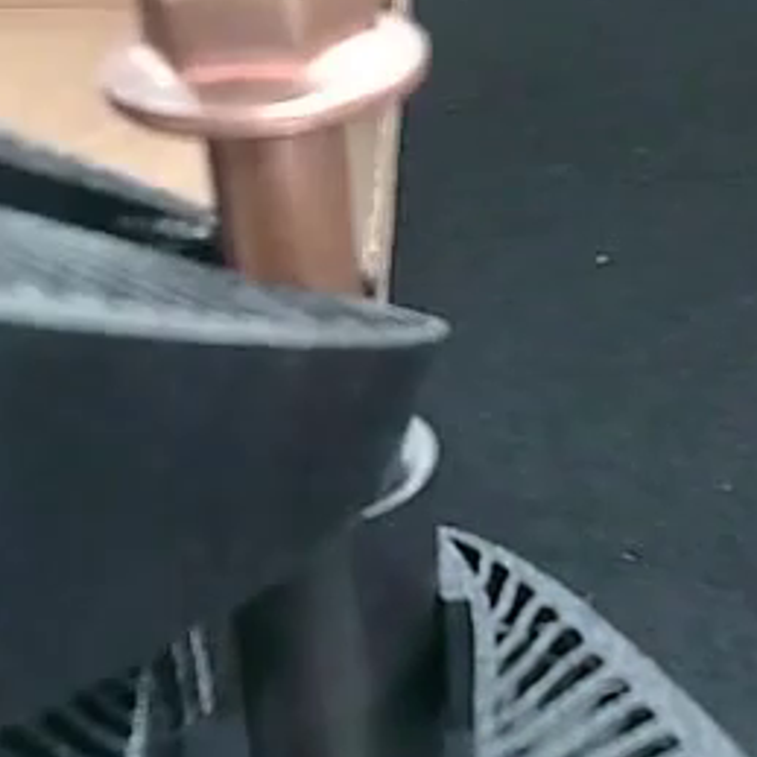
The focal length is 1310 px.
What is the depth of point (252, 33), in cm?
9.4
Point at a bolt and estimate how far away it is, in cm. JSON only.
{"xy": [273, 45], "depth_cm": 9.5}
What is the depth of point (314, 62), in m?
0.097
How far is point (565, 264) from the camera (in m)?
0.329
